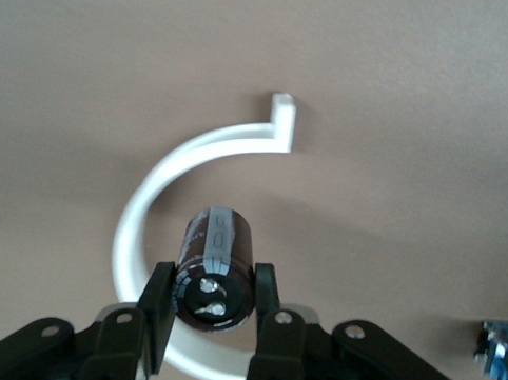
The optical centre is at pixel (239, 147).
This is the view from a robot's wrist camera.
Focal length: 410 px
Q: With the camera at the origin and axes x right, y down, z forward, what are the coordinates of the capacitor in cm?
A: (-0.9, 5.0, 14.2)
Q: What is the position of the white curved bracket expressed in the camera frame? Axes: x right, y down, z forward. Answer in cm.
A: (-1.9, 13.4, 25.4)
